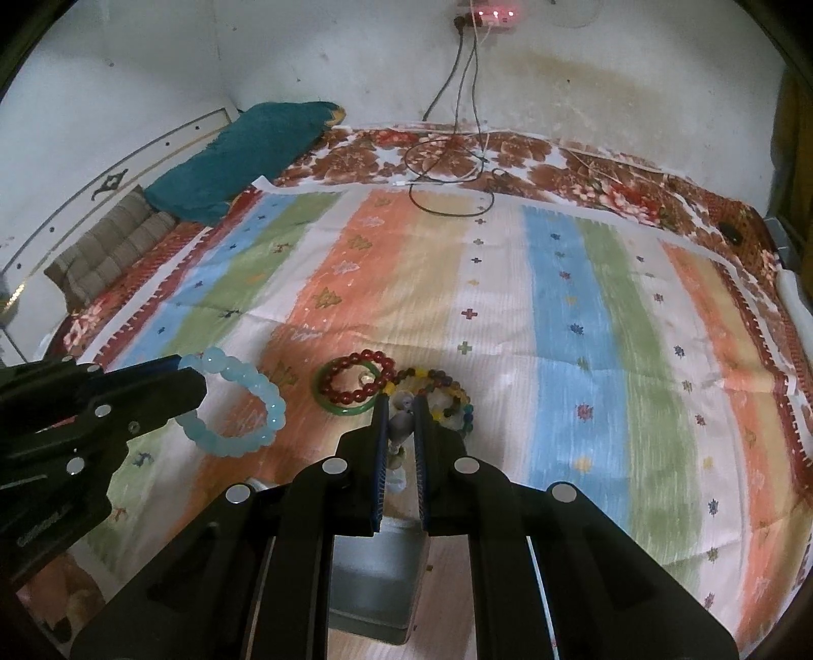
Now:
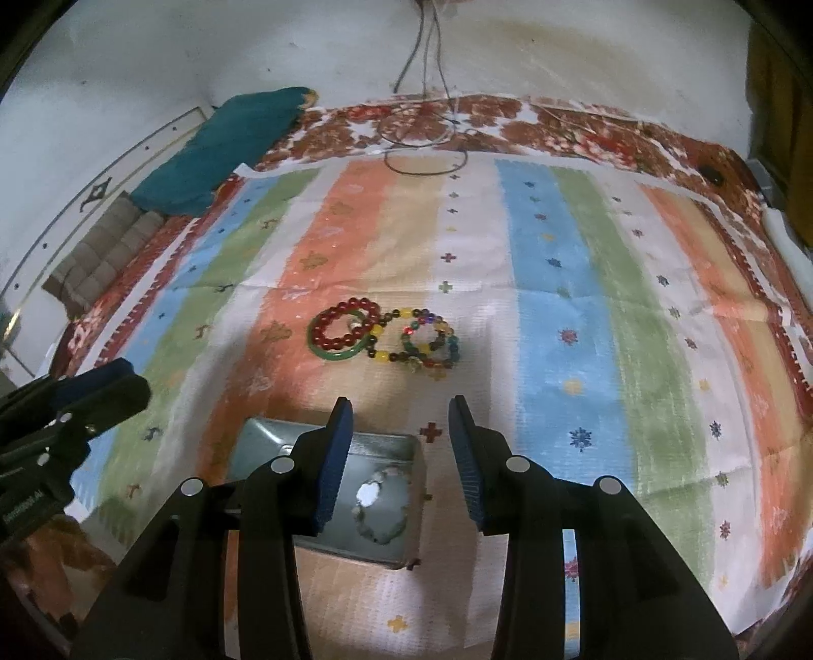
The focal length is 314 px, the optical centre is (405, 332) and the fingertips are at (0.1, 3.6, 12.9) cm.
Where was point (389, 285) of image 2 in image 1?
[405, 338]
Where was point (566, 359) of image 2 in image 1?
[579, 435]
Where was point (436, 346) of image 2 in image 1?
[450, 413]
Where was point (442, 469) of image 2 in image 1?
[445, 543]
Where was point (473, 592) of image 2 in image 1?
out of view
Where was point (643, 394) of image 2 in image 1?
[648, 473]
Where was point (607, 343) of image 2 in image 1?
[620, 421]
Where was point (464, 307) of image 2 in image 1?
[482, 373]
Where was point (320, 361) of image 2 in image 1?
[327, 414]
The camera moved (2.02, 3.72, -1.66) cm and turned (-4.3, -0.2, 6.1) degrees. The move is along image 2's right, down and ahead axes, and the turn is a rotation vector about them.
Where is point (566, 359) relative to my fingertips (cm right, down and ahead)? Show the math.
Same point in image 1: (579, 435)
Lens distortion: too large to triangulate
Depth ≈ 28.5 cm
Right of the camera ≈ 16.1 cm
Down from the camera ≈ 2.7 cm
From the fingertips = (right, down, depth) - fingertips = (16.1, 2.7, 28.5) - (0.1, 3.6, 12.9) = (16.0, -0.9, 15.6) cm
Between the fingers? no
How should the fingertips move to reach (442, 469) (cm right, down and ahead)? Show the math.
Same point in image 1: (445, 543)
Lens distortion: too large to triangulate
Depth ≈ 24.1 cm
Right of the camera ≈ 3.0 cm
Down from the camera ≈ 11.4 cm
From the fingertips = (right, down, depth) - fingertips = (3.0, 11.4, 24.1) - (0.1, 3.6, 12.9) = (2.9, 7.8, 11.2) cm
Between the fingers? no
